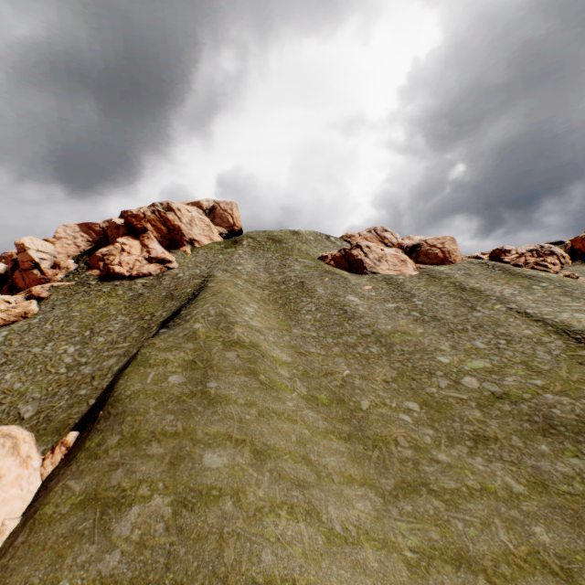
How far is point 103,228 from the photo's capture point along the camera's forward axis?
60531 mm

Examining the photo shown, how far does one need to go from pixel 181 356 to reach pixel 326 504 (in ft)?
47.7

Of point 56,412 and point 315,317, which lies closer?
point 56,412

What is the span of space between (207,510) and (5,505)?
10.3 metres

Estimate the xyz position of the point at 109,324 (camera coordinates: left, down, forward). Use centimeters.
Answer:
(2401, 413, 3831)

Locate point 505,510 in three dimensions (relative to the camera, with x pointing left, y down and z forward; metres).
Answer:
(-10.51, 10.73, 14.40)

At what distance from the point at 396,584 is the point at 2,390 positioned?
3641 cm

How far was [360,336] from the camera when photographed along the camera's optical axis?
1200 inches

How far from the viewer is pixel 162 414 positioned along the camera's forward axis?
17.4m

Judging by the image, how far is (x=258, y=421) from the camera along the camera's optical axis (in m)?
17.5

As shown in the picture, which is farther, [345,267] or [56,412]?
[345,267]

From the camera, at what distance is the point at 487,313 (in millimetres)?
32750

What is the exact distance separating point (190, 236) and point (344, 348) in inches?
1813

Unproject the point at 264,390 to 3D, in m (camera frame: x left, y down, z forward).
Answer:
(1.97, 6.94, 20.66)

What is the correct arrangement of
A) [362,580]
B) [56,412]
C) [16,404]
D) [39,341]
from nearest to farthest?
[362,580], [56,412], [16,404], [39,341]

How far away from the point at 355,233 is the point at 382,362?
57302 mm

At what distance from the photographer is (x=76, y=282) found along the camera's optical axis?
160 feet

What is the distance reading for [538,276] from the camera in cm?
4062

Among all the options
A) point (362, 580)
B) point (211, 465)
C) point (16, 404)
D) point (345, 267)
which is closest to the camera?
point (362, 580)

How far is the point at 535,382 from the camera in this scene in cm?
2230

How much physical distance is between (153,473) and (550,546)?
59.0 ft

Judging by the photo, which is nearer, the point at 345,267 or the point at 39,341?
the point at 39,341

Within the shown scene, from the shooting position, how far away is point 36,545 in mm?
11469
